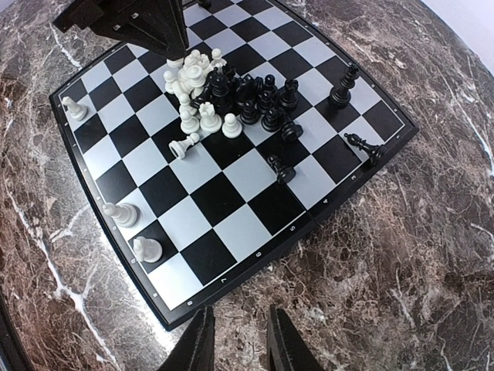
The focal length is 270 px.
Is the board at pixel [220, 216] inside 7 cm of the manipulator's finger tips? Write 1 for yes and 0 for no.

0

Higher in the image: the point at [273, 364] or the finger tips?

The finger tips.

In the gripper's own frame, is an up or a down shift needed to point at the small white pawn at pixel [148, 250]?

Down.

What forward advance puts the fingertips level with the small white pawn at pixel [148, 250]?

About 7.4 cm.

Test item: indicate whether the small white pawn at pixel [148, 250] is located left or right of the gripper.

Left.

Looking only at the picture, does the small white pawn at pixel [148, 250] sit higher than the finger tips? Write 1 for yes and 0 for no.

1.

